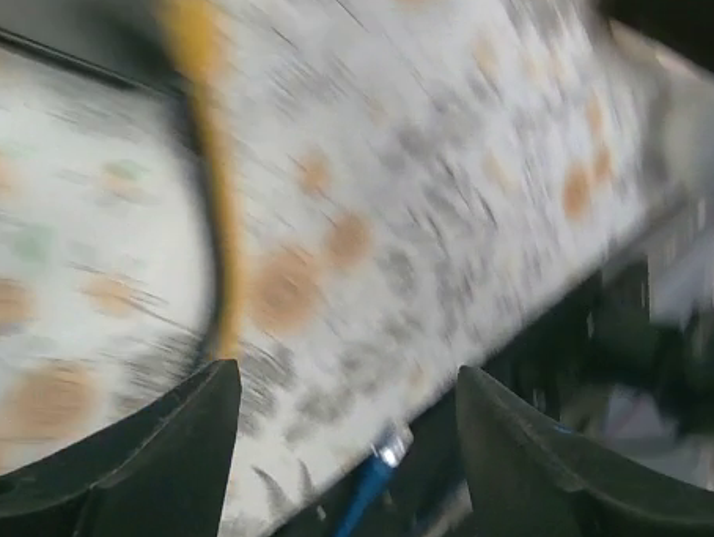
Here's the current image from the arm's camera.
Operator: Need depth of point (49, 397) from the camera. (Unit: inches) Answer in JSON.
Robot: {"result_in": 8.4}
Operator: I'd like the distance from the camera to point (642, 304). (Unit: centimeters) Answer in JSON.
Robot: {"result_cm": 54.7}
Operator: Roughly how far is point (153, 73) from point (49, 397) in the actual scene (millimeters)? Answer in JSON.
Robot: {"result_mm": 117}
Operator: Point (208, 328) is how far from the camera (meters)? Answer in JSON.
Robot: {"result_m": 0.254}
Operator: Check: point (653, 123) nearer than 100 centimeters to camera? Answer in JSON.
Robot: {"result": true}
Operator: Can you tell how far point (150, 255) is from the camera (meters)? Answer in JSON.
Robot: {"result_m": 0.233}
